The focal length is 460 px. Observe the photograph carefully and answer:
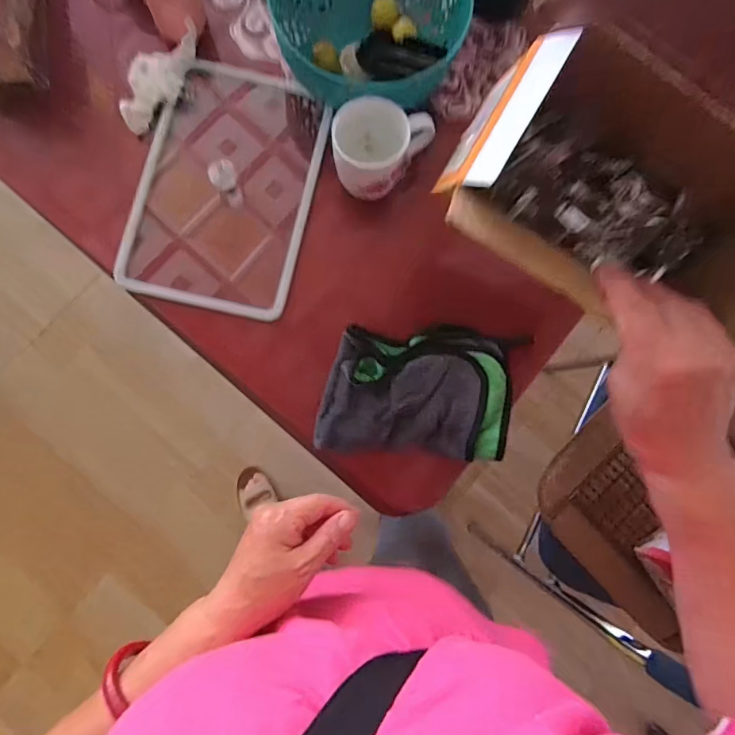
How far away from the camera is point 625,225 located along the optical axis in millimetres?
360

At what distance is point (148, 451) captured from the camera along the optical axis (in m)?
1.317

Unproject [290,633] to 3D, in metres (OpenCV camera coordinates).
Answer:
(-0.049, 0.170, 0.291)

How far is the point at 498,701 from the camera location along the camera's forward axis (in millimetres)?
211

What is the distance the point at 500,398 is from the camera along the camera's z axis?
1.660 feet

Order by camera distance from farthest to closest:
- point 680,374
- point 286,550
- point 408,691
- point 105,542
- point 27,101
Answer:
point 105,542
point 27,101
point 286,550
point 680,374
point 408,691

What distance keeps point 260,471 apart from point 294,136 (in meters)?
0.898

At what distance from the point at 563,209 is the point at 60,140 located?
666 mm

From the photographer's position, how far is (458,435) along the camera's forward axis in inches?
19.48

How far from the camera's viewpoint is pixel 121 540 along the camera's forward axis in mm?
1294

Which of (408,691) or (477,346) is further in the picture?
(477,346)

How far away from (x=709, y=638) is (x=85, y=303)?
1.456 metres

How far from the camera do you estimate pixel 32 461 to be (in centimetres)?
130.3

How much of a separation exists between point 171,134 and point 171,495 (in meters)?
1.046

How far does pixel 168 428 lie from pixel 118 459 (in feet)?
0.550

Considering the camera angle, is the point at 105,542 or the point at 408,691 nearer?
the point at 408,691

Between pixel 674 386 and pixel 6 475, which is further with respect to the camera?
pixel 6 475

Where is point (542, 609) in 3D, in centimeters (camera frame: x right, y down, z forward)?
(54.9, 75.9, 143.2)

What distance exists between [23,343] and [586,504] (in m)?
1.471

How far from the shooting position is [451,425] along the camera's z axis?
495 millimetres

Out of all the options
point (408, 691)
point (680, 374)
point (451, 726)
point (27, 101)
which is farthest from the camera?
point (27, 101)

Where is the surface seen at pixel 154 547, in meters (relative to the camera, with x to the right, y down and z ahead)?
(-0.601, 0.507, 1.288)

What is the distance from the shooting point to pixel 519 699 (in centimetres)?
21.3
